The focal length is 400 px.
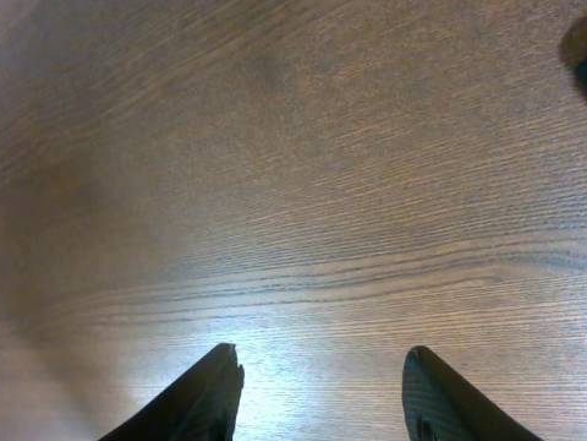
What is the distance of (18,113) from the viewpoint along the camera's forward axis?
368 mm

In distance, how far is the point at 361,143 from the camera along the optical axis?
23.2 cm

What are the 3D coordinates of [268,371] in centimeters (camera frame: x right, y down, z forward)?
(-2.0, 12.2, 32.2)

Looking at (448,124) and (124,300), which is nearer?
(448,124)

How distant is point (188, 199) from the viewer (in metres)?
0.305

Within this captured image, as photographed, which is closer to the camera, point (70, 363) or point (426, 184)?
point (426, 184)

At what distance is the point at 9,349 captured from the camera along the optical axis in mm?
517

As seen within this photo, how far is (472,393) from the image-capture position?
66mm

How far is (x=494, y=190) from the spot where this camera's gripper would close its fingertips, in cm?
15.8

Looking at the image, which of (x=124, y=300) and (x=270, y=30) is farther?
(x=124, y=300)

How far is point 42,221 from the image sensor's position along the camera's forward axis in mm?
402

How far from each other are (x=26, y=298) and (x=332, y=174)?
403 mm

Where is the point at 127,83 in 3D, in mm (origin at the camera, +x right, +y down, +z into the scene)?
(-122, -101, 300)

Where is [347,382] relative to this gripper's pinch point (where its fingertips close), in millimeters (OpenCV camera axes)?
(34, 84, 194)

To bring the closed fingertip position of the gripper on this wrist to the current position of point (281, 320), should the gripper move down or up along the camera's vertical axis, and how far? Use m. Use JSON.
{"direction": "down", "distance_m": 0.040}

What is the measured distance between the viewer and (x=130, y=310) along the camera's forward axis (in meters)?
0.380

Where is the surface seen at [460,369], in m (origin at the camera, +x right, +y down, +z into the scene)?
(0.106, 0.094, 0.244)

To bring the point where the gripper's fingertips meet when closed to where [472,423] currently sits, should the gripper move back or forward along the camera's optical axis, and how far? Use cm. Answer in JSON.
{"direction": "back", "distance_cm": 3.7}

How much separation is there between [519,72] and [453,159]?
0.052 metres

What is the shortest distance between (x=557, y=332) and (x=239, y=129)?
228 millimetres

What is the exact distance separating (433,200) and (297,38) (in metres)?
0.122

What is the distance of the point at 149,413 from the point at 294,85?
0.692 ft

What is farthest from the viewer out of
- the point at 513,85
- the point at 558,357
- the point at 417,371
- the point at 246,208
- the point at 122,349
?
the point at 122,349

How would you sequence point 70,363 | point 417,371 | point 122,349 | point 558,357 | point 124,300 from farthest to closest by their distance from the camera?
point 70,363
point 122,349
point 124,300
point 558,357
point 417,371

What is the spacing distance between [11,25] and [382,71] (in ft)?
1.031

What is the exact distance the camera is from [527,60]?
181 mm

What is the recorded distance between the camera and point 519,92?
187 mm
